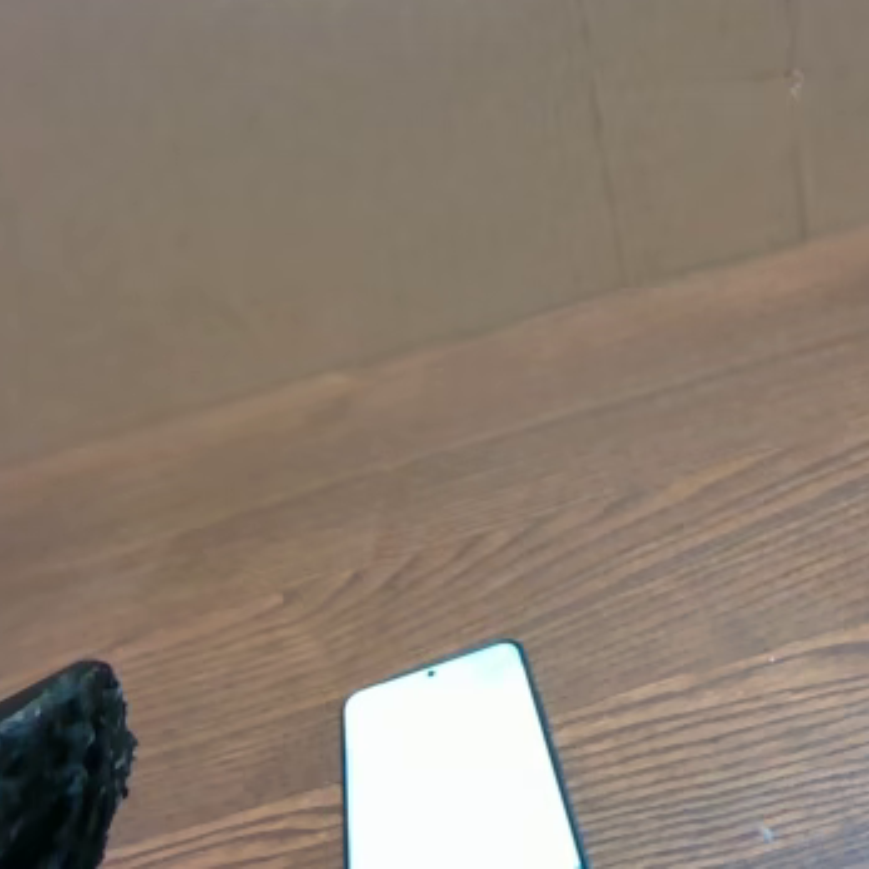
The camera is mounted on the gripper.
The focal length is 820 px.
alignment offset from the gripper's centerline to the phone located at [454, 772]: left by 2 centimeters and down by 16 centimeters
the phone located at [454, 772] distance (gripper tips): 21 centimeters
